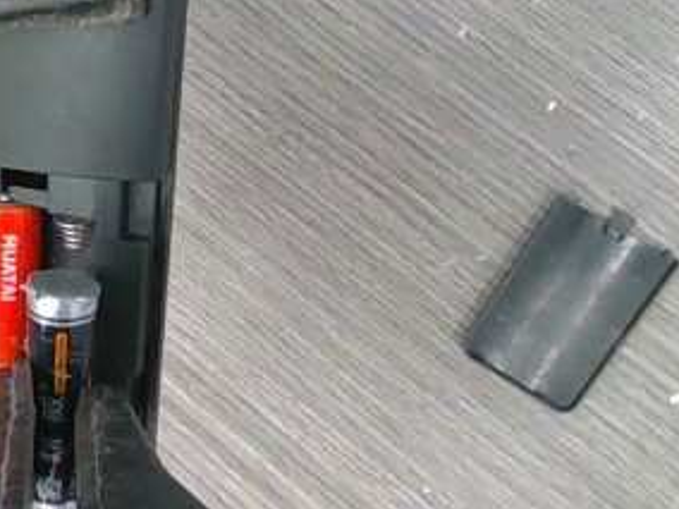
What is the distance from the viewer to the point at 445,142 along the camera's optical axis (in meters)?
0.338

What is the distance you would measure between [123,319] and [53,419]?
19mm

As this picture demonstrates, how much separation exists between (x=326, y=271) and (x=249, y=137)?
0.050m

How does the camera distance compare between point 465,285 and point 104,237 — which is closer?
point 104,237

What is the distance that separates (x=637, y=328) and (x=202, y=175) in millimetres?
140

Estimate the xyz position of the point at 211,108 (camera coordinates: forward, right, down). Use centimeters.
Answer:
(34.0, -4.2, -4.8)

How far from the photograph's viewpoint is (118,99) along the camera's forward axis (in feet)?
0.438

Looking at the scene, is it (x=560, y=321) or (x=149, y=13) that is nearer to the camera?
(x=149, y=13)

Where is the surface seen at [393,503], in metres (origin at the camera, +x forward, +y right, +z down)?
(0.346, 0.016, 0.080)

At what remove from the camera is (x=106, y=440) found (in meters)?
0.111

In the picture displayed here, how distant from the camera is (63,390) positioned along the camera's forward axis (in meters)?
0.134

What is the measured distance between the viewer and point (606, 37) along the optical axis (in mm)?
335

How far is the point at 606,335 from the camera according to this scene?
13.29 inches

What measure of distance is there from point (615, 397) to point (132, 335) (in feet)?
0.745

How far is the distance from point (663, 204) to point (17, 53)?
9.71 inches

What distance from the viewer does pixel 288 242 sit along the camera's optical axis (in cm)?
34.2

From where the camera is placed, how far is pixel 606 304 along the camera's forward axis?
0.338m

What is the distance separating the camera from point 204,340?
344 mm

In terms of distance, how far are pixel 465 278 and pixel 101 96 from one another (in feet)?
0.724

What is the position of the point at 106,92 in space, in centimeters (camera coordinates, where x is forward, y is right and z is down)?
(13.3, -3.0, -2.1)

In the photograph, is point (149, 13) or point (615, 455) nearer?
point (149, 13)
